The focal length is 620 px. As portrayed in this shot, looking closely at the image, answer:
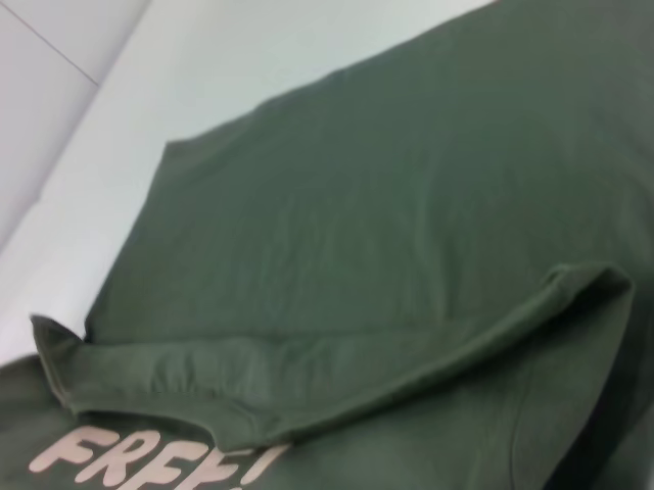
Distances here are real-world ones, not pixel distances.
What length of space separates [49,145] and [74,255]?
0.331 metres

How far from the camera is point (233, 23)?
0.803m

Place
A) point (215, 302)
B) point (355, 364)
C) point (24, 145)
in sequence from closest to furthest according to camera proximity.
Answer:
point (355, 364) < point (215, 302) < point (24, 145)

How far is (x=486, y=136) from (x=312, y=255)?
0.476 feet

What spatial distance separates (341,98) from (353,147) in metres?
0.073

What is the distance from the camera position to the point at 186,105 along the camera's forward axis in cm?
75.5

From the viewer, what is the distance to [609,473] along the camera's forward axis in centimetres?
25.3

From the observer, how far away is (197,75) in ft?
2.575

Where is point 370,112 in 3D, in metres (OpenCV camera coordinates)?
(0.030, -0.108, 0.498)

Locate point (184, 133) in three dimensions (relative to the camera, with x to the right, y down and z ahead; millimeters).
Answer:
(-171, -131, 715)

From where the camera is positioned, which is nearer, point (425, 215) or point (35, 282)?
point (425, 215)

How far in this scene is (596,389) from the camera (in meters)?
0.273

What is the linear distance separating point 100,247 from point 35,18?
1.582 ft

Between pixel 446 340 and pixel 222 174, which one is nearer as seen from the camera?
pixel 446 340

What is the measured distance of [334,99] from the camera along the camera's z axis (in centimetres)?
54.4

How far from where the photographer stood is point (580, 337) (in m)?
0.289

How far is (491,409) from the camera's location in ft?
0.973

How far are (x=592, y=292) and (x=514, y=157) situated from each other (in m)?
0.108

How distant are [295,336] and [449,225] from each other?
12.4cm

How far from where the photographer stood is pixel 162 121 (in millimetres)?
774

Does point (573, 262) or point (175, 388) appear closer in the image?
point (573, 262)

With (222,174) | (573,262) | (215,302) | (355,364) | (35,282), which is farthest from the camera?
(35,282)

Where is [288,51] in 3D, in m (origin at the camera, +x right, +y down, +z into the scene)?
(-0.047, -0.207, 0.658)
